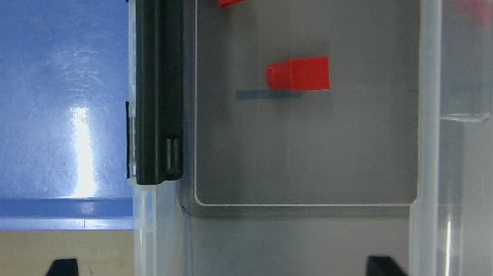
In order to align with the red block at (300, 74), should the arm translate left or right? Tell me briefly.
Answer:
The red block at (300, 74)? right.
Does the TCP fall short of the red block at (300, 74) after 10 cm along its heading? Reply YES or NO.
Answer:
YES
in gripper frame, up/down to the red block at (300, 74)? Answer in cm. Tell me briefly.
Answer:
Shift 4.5 cm up to line up.
